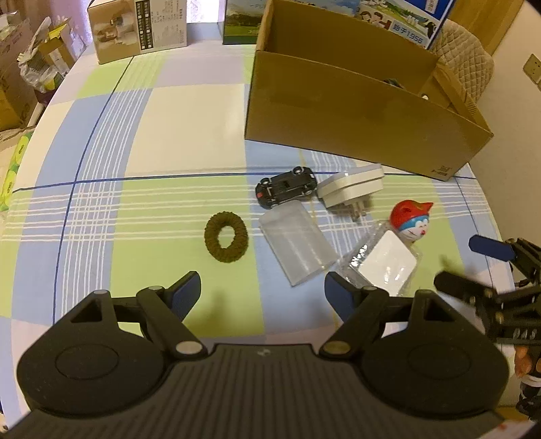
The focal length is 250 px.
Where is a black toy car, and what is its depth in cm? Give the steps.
Location: (277, 189)
Edge pixels: (256, 196), (314, 176)
Span in pixels = sqrt((314 - 256)^2 + (196 - 176)^2) = 61 px
Real span: about 6.6 cm
Distance from the camera = focal length * real span / span in pixels = 250 * 6.6 / 61 = 27.0 cm
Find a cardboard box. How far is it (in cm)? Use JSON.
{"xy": [320, 93], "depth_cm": 23.1}
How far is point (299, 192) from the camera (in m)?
0.27
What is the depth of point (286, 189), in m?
0.27
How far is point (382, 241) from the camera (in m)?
0.23
